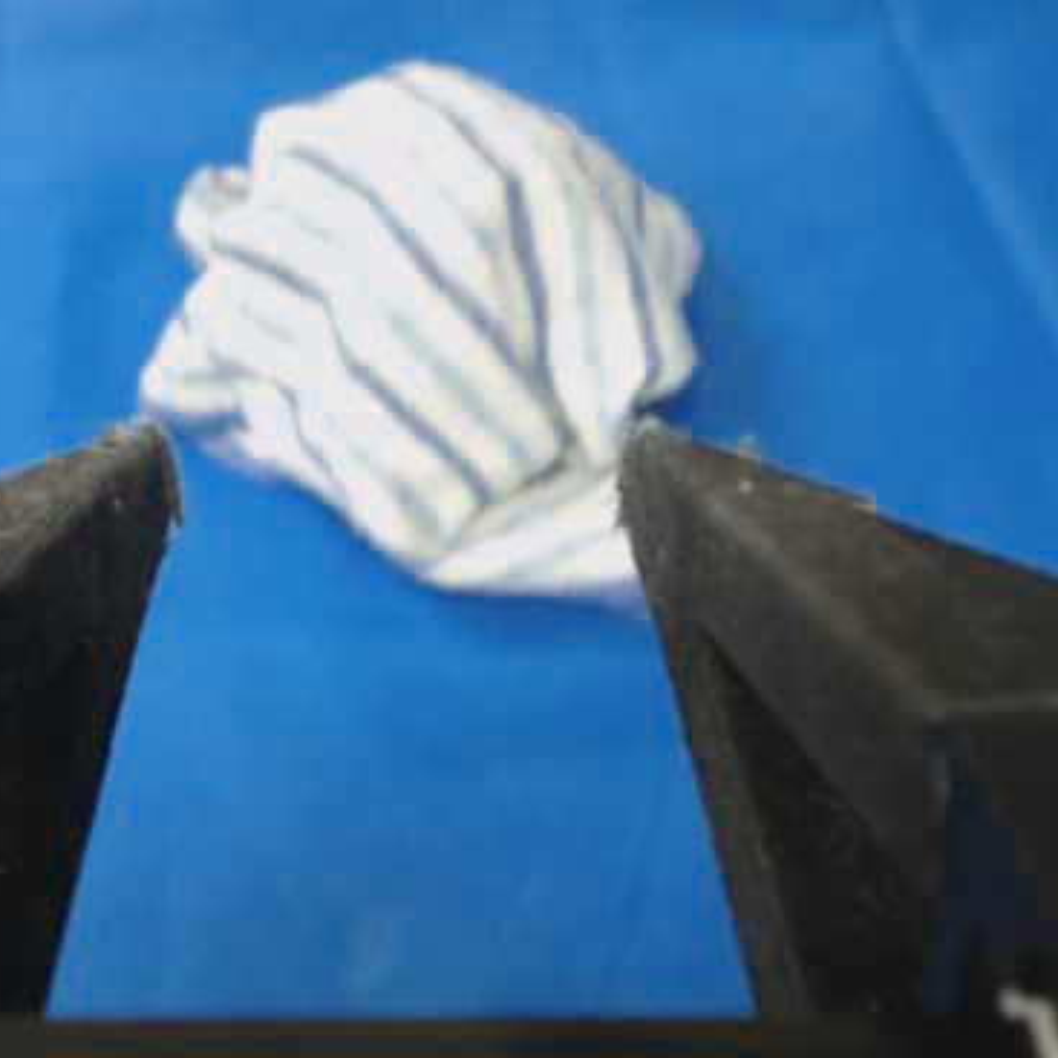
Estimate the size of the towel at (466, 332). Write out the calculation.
Actual size ≈ 11.4 cm
Endpoints: (201, 270), (684, 383)
Apparent size = √((684 - 201)² + (383 - 270)²) = 496 px
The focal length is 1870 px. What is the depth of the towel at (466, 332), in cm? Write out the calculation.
Distance = focal length · actual size / apparent size = 1870 · 11.4 / 496 = 43.0 cm
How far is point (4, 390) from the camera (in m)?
0.47
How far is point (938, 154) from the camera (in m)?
0.53
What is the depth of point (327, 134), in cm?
42.3
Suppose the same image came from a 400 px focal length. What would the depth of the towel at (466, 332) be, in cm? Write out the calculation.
Distance = focal length · actual size / apparent size = 400 · 11.4 / 496 = 9.2 cm
